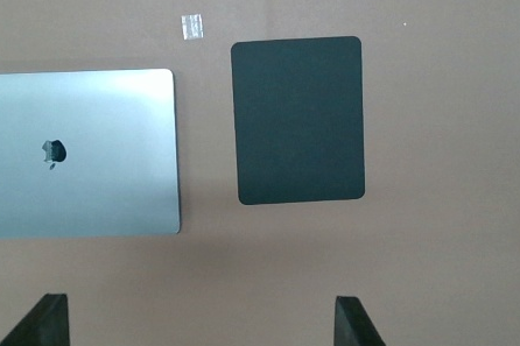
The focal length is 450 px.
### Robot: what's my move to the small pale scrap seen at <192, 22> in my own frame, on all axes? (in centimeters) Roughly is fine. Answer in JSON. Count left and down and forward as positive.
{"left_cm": 4, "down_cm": -17, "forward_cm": 41}

